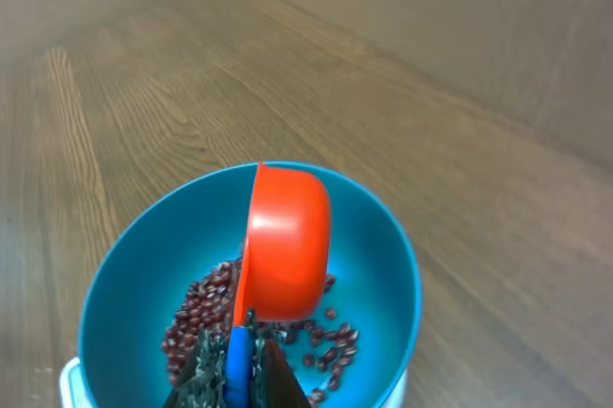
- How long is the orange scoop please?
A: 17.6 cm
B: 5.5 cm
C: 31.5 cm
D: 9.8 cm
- B
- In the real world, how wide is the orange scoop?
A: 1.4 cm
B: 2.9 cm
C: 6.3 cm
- B
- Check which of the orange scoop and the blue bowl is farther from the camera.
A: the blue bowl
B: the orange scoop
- A
